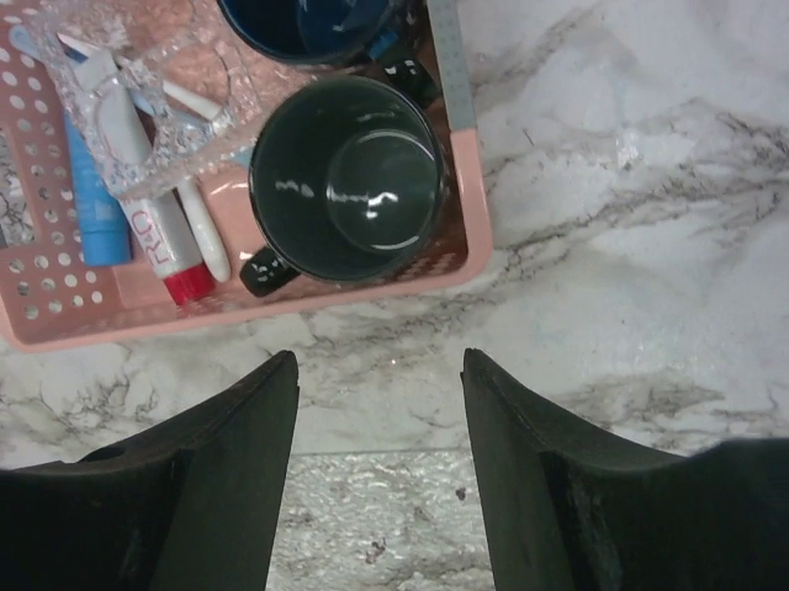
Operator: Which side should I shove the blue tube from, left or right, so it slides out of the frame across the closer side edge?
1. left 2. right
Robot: 2.
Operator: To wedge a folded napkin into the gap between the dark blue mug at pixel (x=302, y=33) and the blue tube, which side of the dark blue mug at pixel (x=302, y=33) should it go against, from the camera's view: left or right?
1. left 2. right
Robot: 1.
